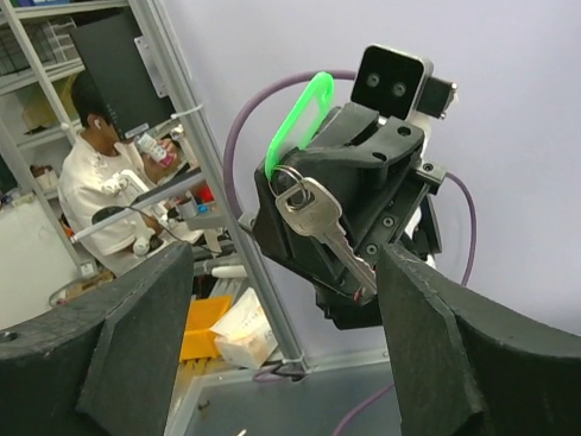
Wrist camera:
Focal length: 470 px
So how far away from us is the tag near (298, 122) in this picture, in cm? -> approx. 16.9 centimetres
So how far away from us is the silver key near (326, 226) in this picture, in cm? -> approx. 18.2 centimetres
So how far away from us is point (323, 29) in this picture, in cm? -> approx. 62.8 centimetres
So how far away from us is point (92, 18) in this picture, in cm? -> approx. 280.2 centimetres
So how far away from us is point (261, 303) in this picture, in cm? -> approx. 84.4 centimetres
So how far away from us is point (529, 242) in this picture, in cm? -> approx. 73.8 centimetres
